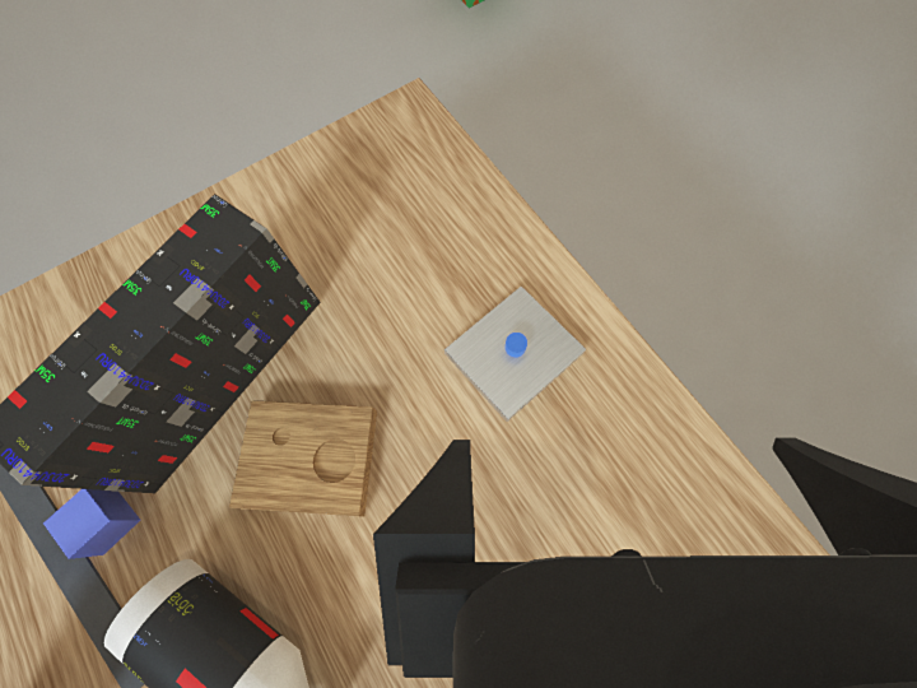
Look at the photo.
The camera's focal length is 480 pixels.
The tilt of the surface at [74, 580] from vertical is 90°.
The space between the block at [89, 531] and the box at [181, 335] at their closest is 0.014 meters.
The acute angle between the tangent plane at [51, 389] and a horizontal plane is 0°.
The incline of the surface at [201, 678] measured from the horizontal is 4°.
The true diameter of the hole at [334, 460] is 0.030 meters.
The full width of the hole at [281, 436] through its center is 0.013 meters.
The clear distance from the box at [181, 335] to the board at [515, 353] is 0.111 meters.
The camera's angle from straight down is 20°.
